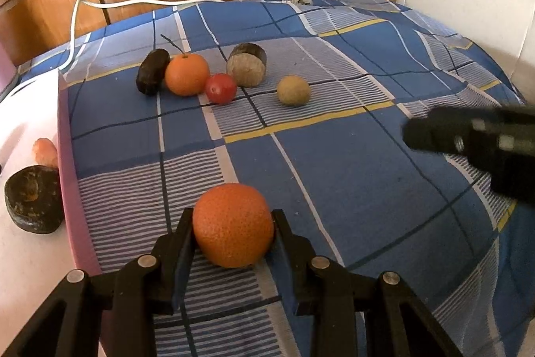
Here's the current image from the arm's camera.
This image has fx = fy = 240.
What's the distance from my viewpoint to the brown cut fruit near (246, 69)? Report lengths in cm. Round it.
The camera is 20 centimetres from the brown cut fruit near (246, 69).
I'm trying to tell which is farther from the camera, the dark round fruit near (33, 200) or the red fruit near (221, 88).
the red fruit
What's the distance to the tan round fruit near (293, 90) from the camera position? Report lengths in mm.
179 millimetres, roughly.
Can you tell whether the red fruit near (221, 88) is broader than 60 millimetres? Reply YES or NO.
NO
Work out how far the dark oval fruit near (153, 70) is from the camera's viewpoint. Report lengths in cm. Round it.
19 centimetres, roughly.
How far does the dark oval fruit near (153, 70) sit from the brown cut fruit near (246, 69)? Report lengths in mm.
Around 81 millimetres.
